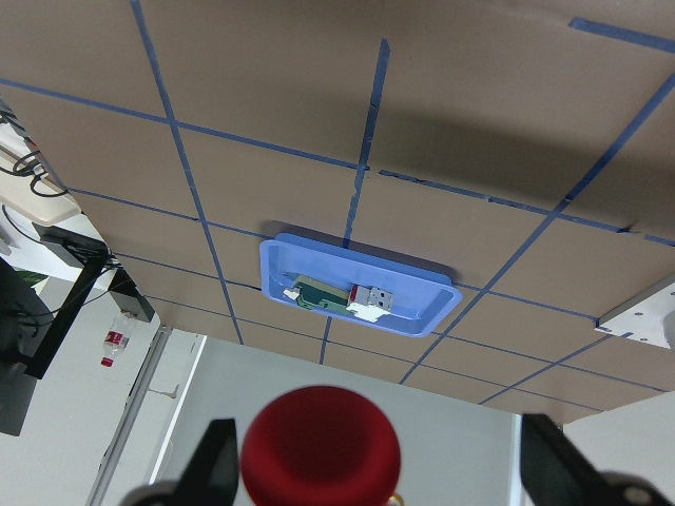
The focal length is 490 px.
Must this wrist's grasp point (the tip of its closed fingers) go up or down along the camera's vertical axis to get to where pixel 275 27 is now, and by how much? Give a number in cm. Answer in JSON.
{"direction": "up", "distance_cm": 26.3}

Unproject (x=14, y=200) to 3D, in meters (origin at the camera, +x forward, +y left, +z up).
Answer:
(1.019, 0.679, 0.109)

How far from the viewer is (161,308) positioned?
1.298 m

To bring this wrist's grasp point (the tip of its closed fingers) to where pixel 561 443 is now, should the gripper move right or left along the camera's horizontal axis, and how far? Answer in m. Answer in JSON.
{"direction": "right", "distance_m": 0.045}

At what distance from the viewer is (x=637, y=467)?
1.986 meters

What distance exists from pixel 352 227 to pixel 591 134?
13.47 inches

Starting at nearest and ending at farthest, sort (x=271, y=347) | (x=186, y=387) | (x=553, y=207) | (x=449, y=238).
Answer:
1. (x=553, y=207)
2. (x=449, y=238)
3. (x=271, y=347)
4. (x=186, y=387)

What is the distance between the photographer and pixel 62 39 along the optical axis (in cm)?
51.8

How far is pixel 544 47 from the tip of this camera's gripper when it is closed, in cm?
36.8

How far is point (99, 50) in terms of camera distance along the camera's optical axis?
0.519m

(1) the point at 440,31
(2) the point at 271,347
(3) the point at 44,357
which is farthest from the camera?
(2) the point at 271,347

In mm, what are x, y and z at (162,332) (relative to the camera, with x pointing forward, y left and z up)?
(1434, 516, -232)

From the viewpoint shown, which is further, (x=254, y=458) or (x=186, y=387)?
(x=186, y=387)

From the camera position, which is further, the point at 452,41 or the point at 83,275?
the point at 83,275

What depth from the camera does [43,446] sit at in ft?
7.394

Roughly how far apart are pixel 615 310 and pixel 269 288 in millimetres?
586

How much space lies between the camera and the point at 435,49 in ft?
1.407

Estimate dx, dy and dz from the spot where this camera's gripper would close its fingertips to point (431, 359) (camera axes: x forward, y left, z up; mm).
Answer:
(1008, -208, -197)

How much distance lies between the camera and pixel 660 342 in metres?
0.797

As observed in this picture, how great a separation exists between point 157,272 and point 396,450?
1009 millimetres

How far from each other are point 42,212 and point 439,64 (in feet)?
3.082

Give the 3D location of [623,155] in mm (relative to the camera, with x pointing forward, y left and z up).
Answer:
(486, -282, 97)

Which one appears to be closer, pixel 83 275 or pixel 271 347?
pixel 83 275

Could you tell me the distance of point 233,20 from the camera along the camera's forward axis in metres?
0.449

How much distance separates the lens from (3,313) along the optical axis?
1066 millimetres

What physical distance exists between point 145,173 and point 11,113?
0.733ft

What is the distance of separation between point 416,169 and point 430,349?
631mm
